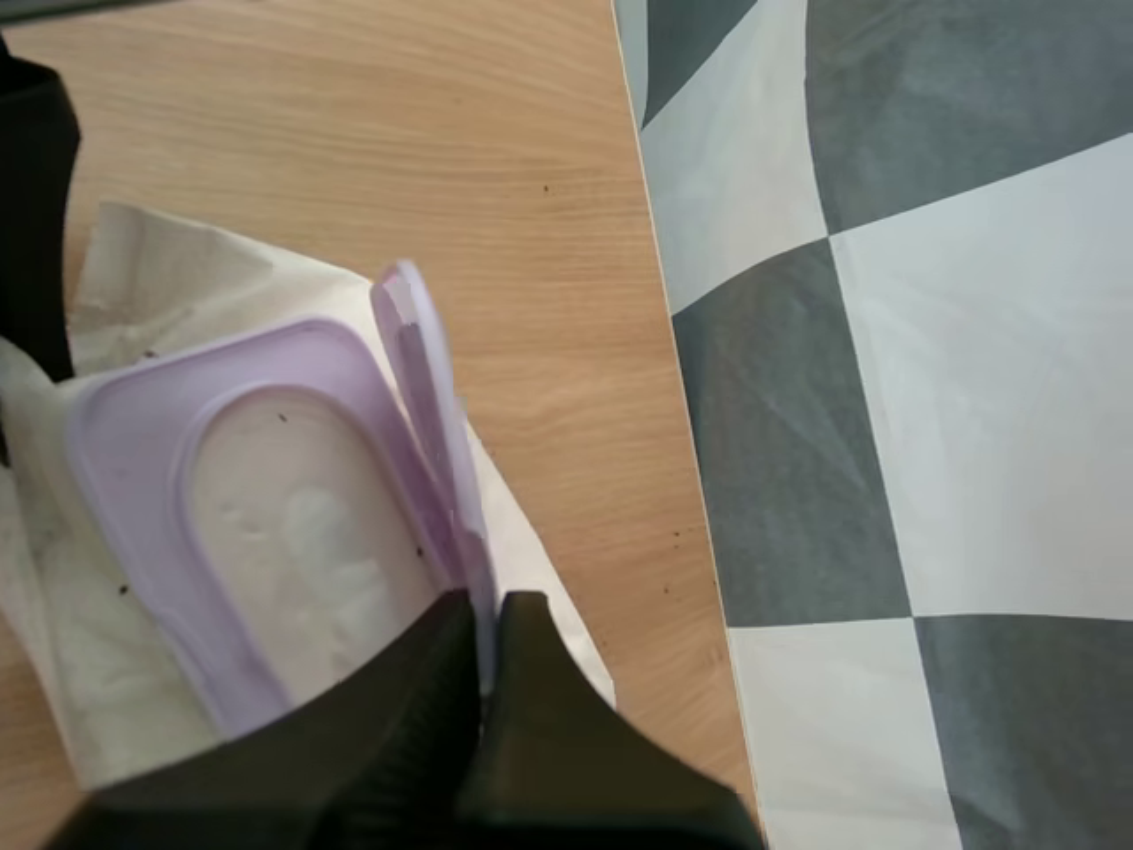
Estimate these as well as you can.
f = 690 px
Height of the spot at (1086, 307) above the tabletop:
15.0 cm
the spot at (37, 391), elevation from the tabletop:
7.5 cm
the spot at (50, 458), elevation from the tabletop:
7.8 cm
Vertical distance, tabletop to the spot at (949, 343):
10.7 cm
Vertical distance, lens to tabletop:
22.6 cm
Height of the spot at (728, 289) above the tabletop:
2.6 cm
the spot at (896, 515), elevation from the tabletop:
7.6 cm
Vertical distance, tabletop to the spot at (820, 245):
7.1 cm
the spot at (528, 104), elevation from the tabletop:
0.0 cm
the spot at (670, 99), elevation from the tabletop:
0.0 cm
